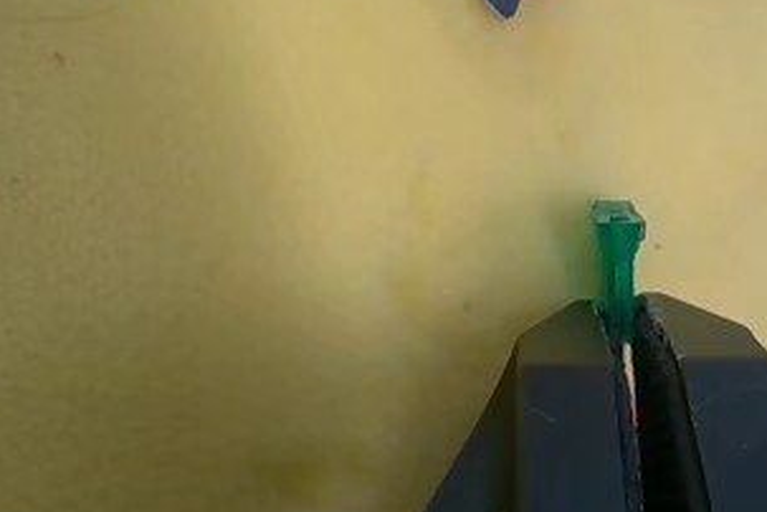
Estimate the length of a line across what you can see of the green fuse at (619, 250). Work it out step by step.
Actual span ≈ 1.5 cm
Opposite edges: (616, 202), (627, 339)
Span in the image = √((627 - 616)² + (339 - 202)²) = 137 px
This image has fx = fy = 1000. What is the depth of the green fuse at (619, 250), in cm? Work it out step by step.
Distance = focal length · actual span / span in the image = 1000 · 1.5 / 137 = 10.9 cm
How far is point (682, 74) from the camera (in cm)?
13.6
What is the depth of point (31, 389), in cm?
6.4
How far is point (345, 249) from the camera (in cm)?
8.4
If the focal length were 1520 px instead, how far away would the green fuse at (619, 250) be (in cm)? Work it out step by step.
Distance = focal length · actual span / span in the image = 1520 · 1.5 / 137 = 16.6 cm
